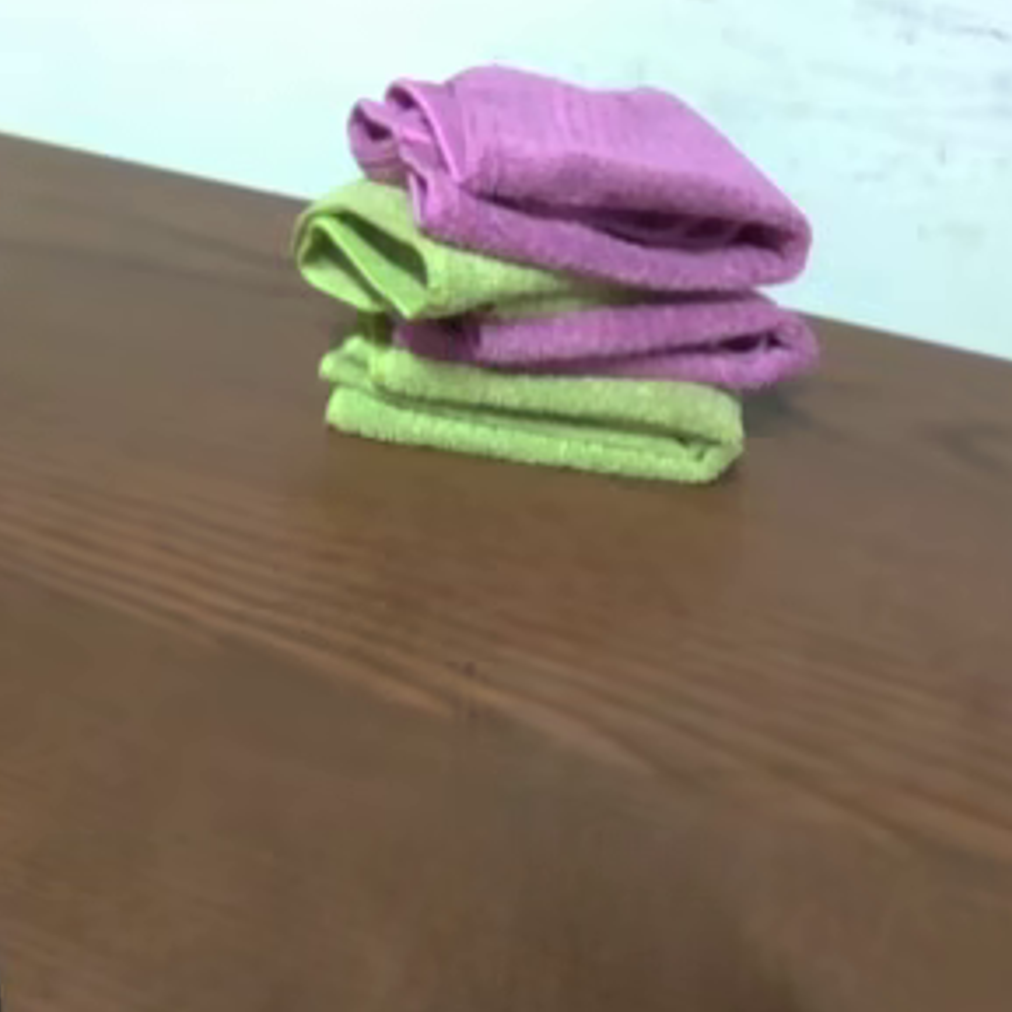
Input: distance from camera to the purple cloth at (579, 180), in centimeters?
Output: 39.2 centimeters
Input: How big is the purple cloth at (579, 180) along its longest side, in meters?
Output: 0.174 meters
